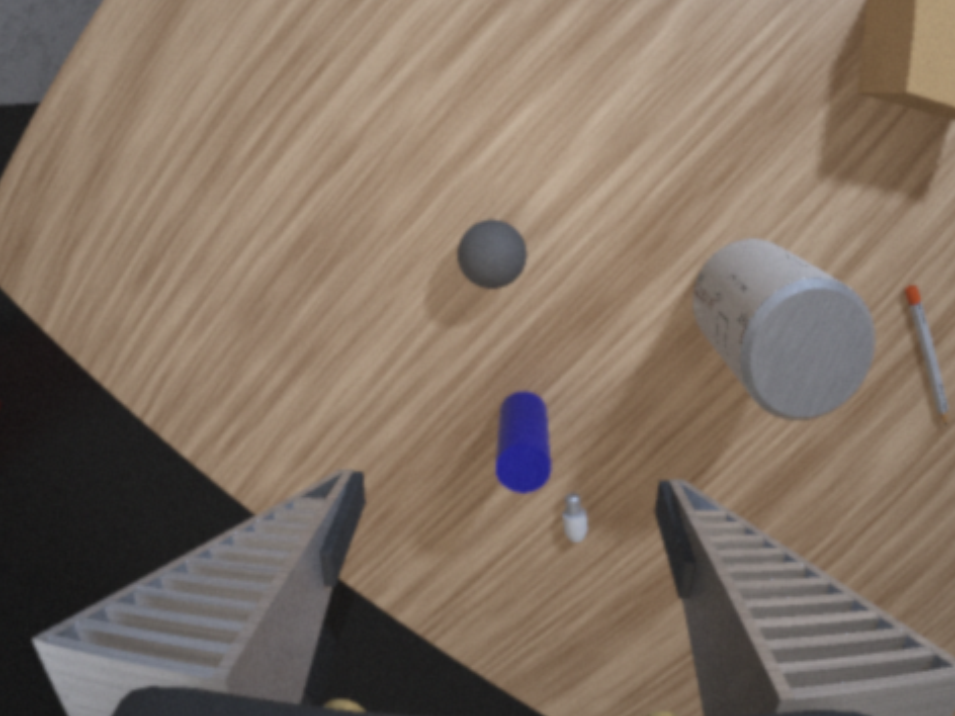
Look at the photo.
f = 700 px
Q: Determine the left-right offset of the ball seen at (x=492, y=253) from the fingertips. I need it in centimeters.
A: 1.3 to the left
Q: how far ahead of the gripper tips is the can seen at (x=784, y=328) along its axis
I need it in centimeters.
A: 17.5
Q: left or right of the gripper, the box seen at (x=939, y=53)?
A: right
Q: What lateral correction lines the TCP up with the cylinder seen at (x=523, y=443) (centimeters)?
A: 0.5 to the right
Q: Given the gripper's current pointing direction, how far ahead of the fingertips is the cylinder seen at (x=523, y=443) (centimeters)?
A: 20.8
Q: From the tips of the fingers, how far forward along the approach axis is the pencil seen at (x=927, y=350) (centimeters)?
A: 27.5
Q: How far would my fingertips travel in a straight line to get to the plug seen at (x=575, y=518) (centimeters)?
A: 32.7
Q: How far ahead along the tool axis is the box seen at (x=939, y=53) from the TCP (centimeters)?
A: 22.4
